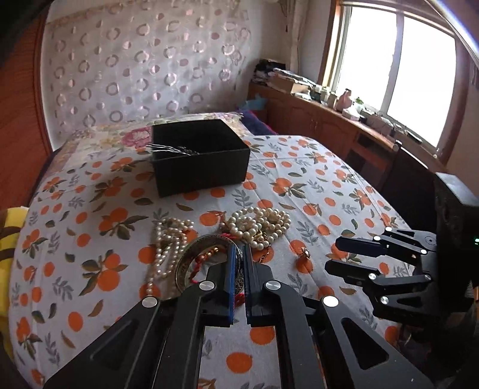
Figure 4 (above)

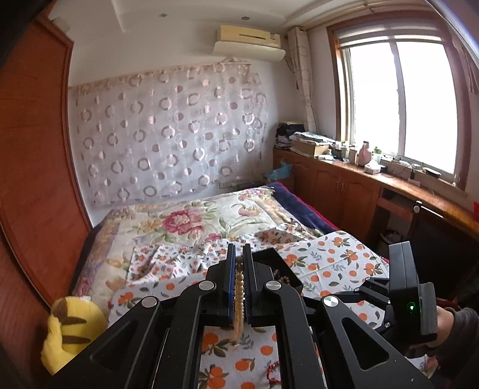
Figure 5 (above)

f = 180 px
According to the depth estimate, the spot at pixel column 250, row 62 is 177.8 centimeters from the camera.
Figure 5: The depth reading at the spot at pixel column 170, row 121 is 175.5 centimeters.
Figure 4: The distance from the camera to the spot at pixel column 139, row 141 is 91.0 centimeters.
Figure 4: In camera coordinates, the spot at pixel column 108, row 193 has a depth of 22.0 centimeters.
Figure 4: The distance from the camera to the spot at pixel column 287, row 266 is 18.2 centimeters.
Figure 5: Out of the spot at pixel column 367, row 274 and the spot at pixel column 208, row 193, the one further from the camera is the spot at pixel column 208, row 193.
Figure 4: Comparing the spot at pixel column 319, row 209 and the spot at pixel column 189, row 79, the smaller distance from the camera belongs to the spot at pixel column 319, row 209.
